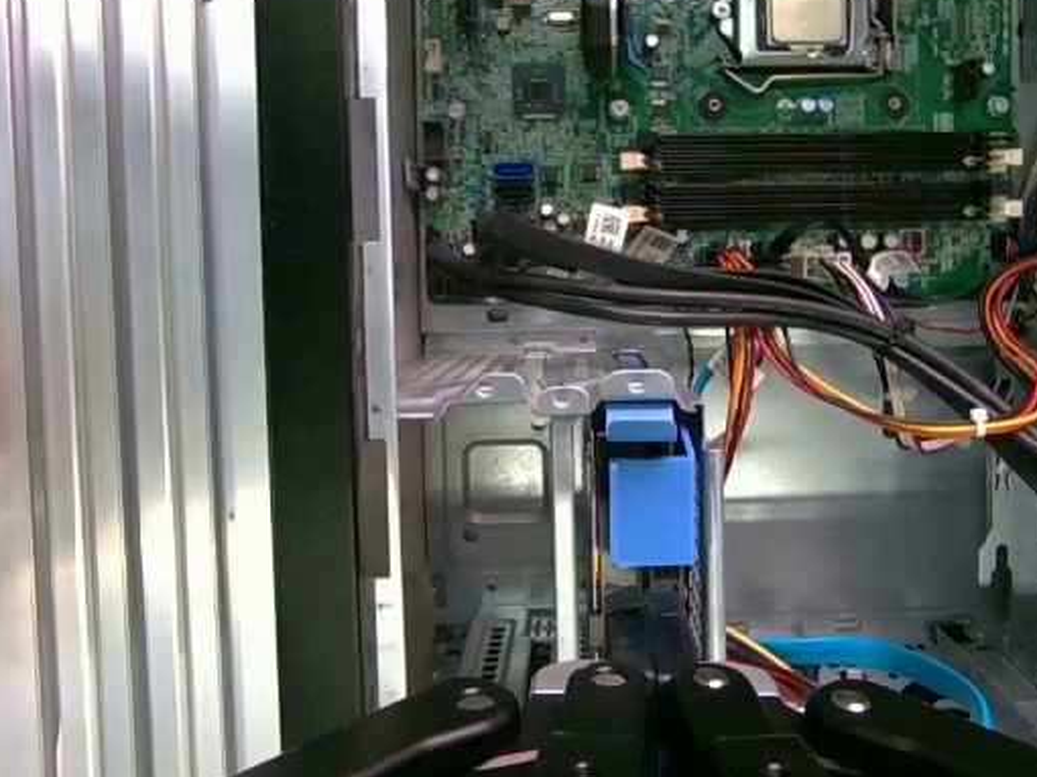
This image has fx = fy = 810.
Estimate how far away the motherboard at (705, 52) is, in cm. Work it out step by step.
Actual size ~ 24.4 cm
Edge pixels: (419, 52), (1011, 52)
Size in pixels = 1011 - 419 = 592 px
Distance = focal length * actual size / size in pixels = 810 * 24.4 / 592 = 33.4 cm
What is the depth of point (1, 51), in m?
0.342
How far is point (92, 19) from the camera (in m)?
0.342
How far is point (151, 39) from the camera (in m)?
0.344
